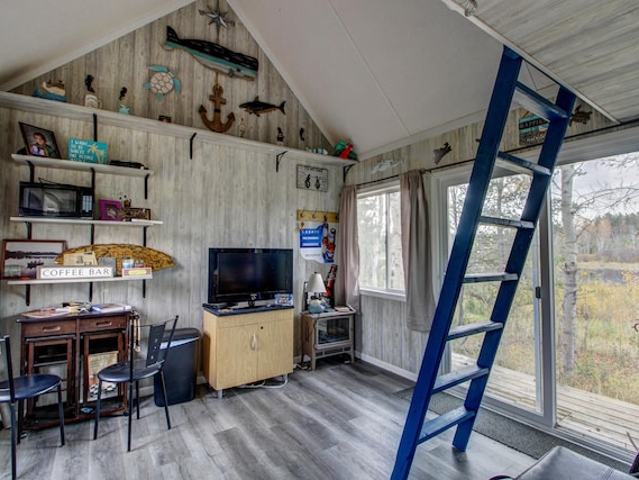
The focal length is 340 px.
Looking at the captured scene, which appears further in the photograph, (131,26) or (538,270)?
(131,26)

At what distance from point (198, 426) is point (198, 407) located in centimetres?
34

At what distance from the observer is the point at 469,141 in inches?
118

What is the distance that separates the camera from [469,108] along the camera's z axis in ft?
9.54

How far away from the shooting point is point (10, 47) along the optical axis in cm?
258

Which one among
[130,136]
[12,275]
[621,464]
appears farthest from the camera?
[130,136]

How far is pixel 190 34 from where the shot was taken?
3.61 metres

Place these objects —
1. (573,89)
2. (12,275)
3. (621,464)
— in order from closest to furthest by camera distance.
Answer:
(573,89)
(621,464)
(12,275)

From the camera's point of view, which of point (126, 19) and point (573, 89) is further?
point (126, 19)

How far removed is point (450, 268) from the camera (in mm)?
1489

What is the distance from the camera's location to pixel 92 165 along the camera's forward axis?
2926 millimetres

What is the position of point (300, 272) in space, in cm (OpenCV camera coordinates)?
(-23, 40, 417)

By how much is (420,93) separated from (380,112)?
0.57 metres

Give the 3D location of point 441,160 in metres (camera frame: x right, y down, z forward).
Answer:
(1.21, -0.78, 3.26)

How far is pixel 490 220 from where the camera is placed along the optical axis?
1.49 meters

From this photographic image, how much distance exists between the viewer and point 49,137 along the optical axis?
2.88 meters

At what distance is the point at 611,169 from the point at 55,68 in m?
4.47

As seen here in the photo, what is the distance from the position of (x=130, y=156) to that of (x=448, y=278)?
311 cm

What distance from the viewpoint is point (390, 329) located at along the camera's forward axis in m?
3.77

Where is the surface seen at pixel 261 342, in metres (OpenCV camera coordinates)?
(-0.57, 1.01, 3.36)

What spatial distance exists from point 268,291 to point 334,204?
4.92 feet

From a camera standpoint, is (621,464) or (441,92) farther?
(441,92)

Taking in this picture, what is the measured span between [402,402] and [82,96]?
3.98m
